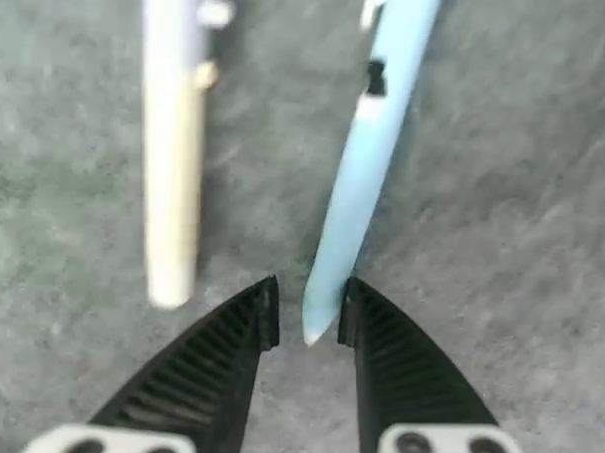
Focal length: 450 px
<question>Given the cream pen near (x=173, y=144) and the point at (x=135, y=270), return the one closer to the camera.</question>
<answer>The cream pen near (x=173, y=144) sits closer.</answer>
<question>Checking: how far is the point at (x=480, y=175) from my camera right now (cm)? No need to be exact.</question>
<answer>That's 12 cm.</answer>
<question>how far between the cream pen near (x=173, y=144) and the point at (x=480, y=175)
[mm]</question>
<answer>I'd say 77 mm.</answer>
